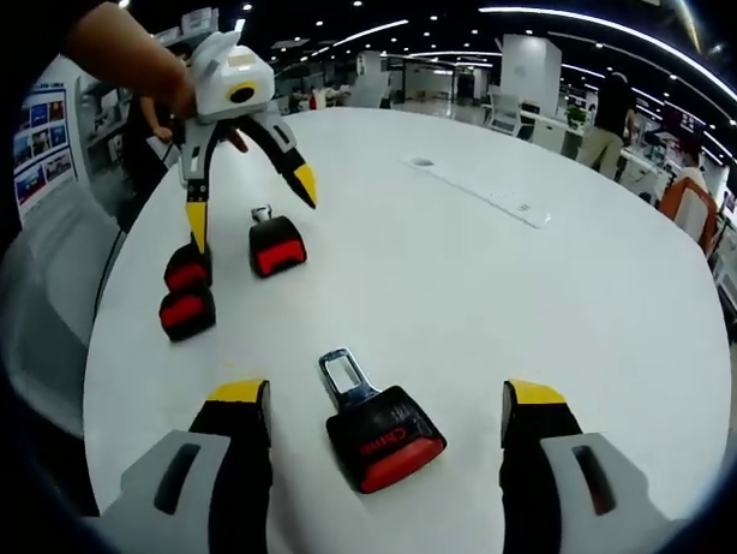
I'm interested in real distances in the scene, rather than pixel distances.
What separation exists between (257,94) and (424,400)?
0.270 meters

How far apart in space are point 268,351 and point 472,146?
2.219 ft

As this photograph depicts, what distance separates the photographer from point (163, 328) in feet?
0.525

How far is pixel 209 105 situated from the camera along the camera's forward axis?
0.147 m

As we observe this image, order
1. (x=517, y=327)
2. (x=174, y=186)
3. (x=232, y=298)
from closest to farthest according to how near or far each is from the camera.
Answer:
(x=517, y=327), (x=232, y=298), (x=174, y=186)

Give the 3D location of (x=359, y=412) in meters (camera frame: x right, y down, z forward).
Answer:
(-0.005, 0.067, 0.113)

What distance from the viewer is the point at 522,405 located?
71mm

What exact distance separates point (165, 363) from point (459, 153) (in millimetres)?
632

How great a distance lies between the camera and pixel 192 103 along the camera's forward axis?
0.504 feet

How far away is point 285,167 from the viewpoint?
0.785 ft

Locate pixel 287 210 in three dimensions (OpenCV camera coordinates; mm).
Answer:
(-111, -90, 329)

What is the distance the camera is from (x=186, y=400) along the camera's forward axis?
133mm

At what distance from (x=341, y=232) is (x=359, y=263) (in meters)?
0.060

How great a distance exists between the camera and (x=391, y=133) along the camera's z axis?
2.240 ft

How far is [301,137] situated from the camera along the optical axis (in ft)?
2.486

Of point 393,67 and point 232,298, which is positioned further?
point 393,67

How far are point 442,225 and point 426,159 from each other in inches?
10.48

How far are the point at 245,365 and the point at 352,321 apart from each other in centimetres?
8.7

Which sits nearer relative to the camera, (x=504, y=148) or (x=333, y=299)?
(x=333, y=299)

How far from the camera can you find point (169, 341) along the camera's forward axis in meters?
0.172

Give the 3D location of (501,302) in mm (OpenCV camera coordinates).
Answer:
(109, 21, 188)

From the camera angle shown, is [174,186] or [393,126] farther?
[393,126]

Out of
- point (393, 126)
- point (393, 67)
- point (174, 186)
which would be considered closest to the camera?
point (174, 186)
